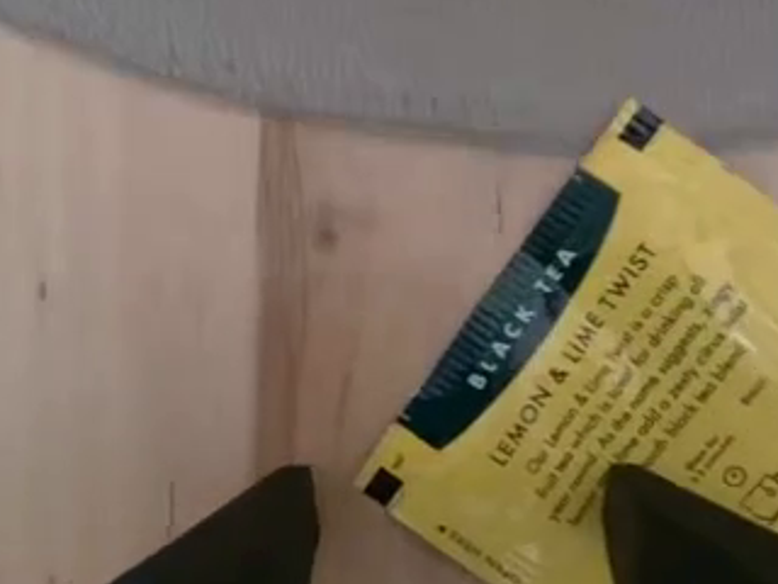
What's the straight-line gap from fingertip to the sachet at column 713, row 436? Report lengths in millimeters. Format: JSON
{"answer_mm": 35}
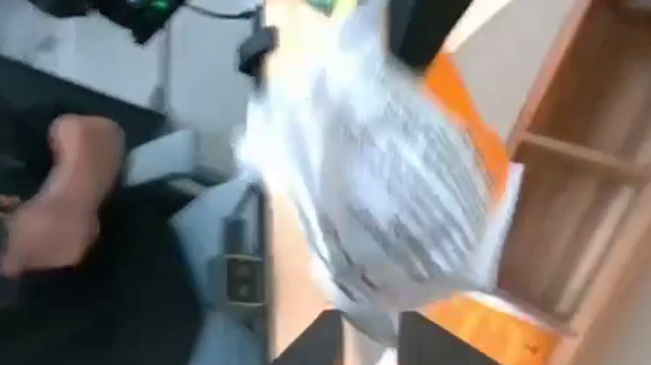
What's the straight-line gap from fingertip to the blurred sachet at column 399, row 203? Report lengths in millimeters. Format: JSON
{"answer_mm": 30}
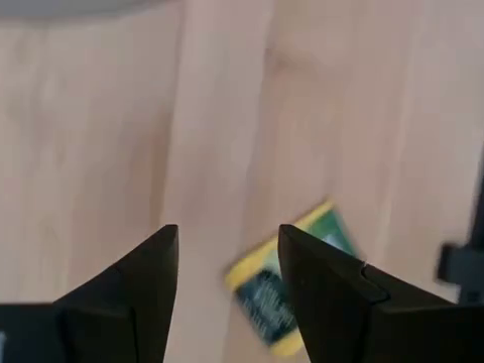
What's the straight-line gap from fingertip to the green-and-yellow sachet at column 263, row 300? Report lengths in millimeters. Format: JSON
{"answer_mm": 94}
